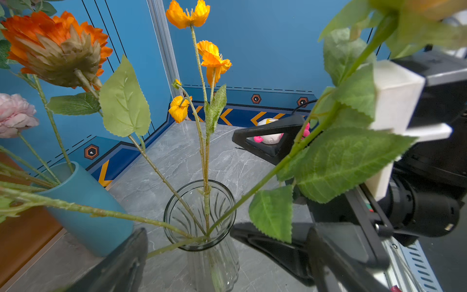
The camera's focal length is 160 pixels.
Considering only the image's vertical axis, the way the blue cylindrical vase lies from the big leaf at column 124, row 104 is down.
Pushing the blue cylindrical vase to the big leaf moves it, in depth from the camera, closer
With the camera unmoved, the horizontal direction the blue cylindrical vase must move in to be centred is right.
